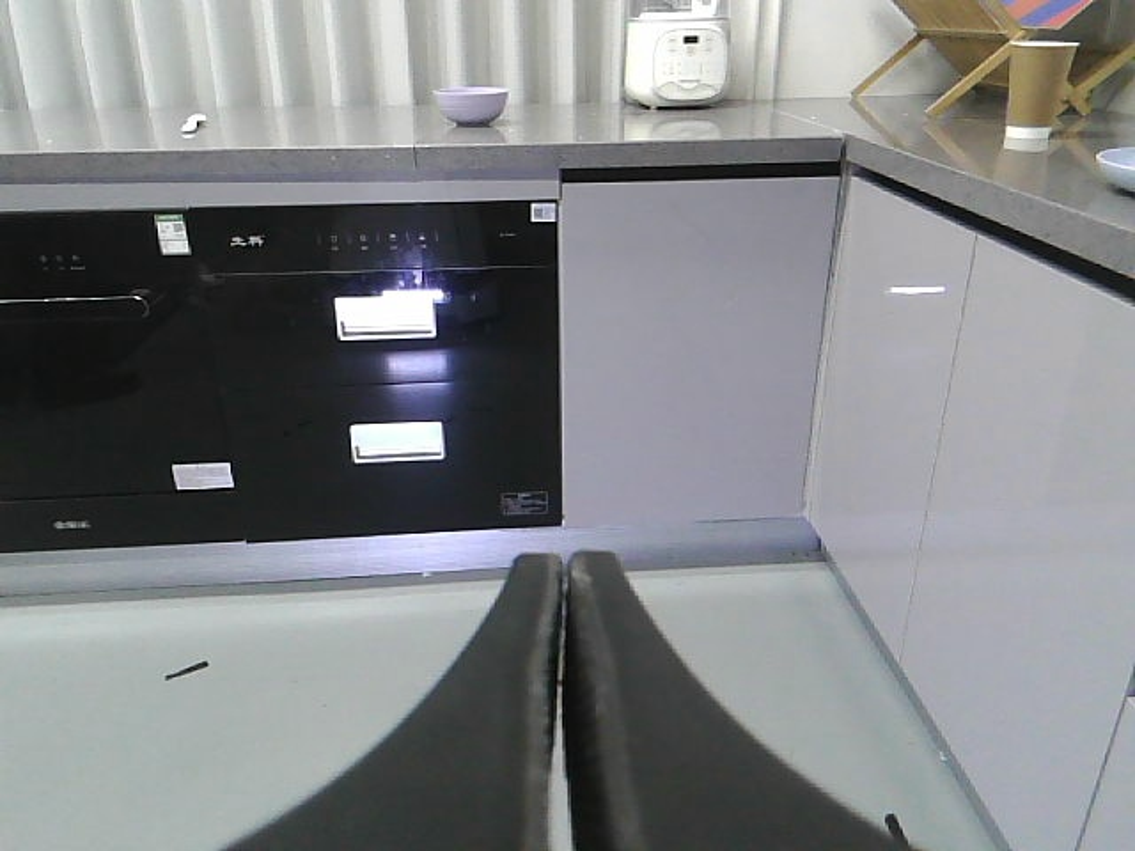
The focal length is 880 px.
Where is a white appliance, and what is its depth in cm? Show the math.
Location: (674, 61)
Endpoints: (625, 54), (729, 54)
Size in pixels = 729 - 625 = 104 px
Real size ≈ 21.6 cm
Distance from the camera = focal length * real size / size in pixels = 880 * 21.6 / 104 = 182.8 cm
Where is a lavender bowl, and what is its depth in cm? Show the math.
Location: (470, 105)
Endpoints: (438, 107), (504, 107)
Size in pixels = 504 - 438 = 66 px
Real size ≈ 11.5 cm
Distance from the camera = focal length * real size / size in pixels = 880 * 11.5 / 66 = 153.3 cm
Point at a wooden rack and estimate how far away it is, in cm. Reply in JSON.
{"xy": [967, 43], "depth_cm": 168.8}
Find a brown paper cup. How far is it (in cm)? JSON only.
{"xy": [1041, 93], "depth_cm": 126.1}
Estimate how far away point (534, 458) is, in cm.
161.9
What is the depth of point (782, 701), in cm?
138.4
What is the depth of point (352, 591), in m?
1.684
